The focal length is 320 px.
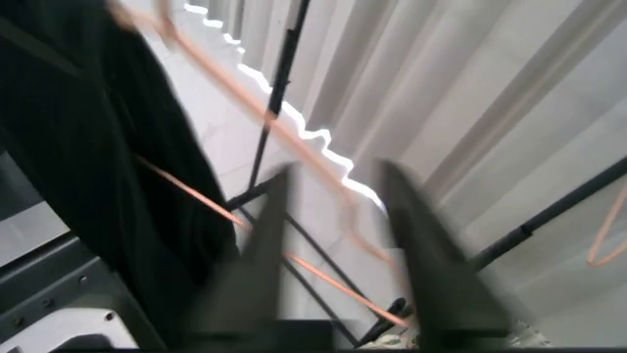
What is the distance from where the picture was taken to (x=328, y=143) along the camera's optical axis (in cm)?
154.8

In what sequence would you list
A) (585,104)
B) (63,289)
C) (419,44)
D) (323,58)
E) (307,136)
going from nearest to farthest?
(63,289) < (585,104) < (419,44) < (323,58) < (307,136)

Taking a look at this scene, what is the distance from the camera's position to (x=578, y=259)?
0.913m

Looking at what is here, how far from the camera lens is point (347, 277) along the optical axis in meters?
1.250

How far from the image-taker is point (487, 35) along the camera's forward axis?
870 millimetres

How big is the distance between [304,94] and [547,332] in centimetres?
132.8

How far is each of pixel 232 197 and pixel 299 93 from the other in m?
0.602

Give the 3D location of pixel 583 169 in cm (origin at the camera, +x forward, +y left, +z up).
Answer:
(82.0, -72.2, 1.3)

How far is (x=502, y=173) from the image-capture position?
98.2cm

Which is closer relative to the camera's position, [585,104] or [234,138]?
[585,104]

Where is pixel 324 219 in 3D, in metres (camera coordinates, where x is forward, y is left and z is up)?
(1.392, -0.065, -0.195)

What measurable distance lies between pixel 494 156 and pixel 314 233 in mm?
727

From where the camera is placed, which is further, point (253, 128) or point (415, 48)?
point (253, 128)

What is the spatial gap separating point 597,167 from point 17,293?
114.4cm

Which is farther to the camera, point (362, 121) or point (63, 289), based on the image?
point (362, 121)

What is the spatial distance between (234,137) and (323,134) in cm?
43.6

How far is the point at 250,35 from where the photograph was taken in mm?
1637

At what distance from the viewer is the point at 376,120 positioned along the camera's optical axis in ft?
4.179

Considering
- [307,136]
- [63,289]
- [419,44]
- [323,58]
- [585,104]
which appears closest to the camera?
[63,289]

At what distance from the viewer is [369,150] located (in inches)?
53.18

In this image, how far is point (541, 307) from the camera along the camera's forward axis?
1.045 meters

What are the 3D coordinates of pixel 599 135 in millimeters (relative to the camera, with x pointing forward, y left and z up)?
(772, -718, 95)

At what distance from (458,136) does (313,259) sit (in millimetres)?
698
